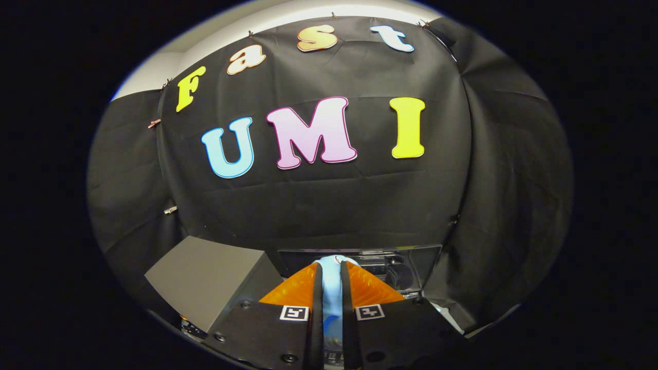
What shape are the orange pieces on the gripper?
The orange pieces look roughly triangular.
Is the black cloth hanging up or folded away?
The black cloth is hanging up as a backdrop.
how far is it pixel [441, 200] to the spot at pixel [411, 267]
about 61.4 cm
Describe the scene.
A fisheye view shows a black cloth backdrop with colourful letters spelling "Fast UMI". In front are a grey box-like object and a gripper with orange parts and two black-and-white square markers. A light blue item sits between the gripper's fingers.
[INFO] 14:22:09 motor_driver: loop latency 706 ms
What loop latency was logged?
706 ms
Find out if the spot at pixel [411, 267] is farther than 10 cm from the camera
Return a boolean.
true
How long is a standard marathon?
A standard marathon is about 42.2 kilometres long.
